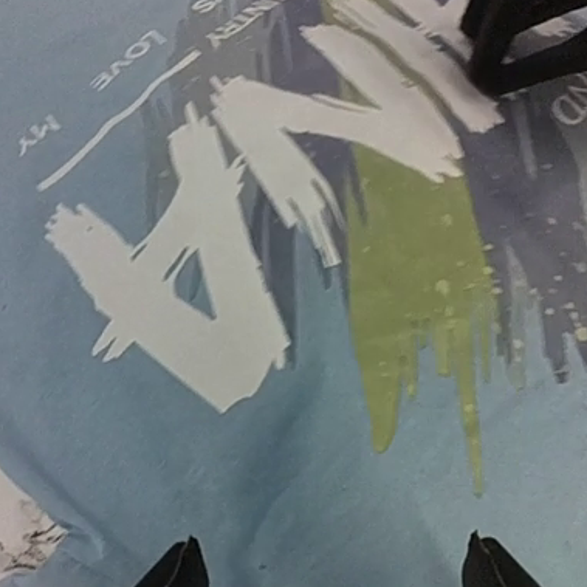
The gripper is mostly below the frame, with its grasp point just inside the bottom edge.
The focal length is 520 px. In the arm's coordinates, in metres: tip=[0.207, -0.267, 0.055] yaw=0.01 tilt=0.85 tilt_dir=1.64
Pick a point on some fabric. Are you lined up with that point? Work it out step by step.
Fabric: at (278, 298)
Spot straight below the gripper: (347, 552)
Gap right in the image ≈ -0.021 m
Gap up in the image ≈ 0.078 m
Image right, in the arm's axes = (cos(yaw), sin(yaw)) = (cos(0.01), sin(0.01)) = (1.000, 0.010)
Image up, in the arm's axes = (-sin(yaw), cos(yaw)) = (-0.010, 1.000)
Move = gap right × image right + gap up × image up = -0.021 × (1.000, 0.010) + 0.078 × (-0.010, 1.000) = (-0.022, 0.078) m
Goal = tip + move = (0.207, -0.267) + (-0.022, 0.078) = (0.185, -0.189) m
Length of the move = √((-0.022)² + 0.078²) = 0.081 m
Lined up (within 0.02 m)? 0.081 ≥ 0.02, so no
